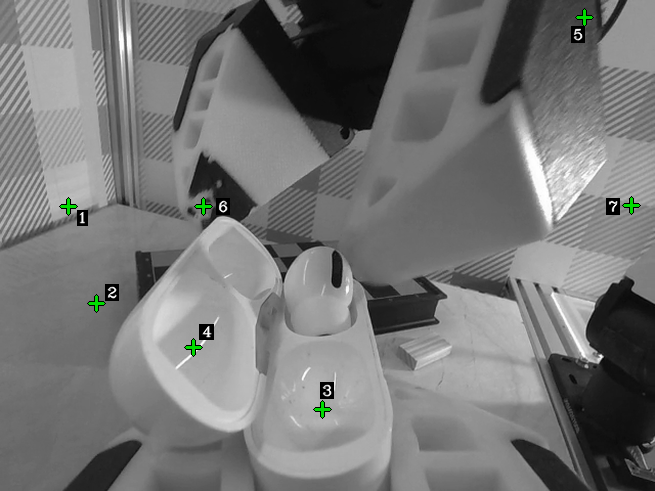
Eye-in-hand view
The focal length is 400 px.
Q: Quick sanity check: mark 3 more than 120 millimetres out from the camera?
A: No.
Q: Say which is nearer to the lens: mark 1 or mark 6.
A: Mark 6.
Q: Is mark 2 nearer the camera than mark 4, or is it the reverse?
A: Mark 4.
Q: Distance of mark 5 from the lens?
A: 65 millimetres.
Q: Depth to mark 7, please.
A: 596 millimetres.
